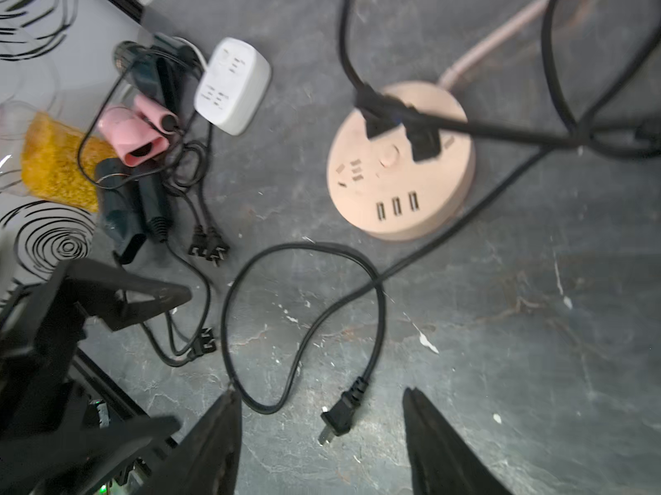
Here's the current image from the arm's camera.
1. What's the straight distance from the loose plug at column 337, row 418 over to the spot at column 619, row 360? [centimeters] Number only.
17.0
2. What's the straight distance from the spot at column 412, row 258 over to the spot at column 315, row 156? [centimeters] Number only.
14.1
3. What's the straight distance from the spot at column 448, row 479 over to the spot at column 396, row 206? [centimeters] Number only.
15.8
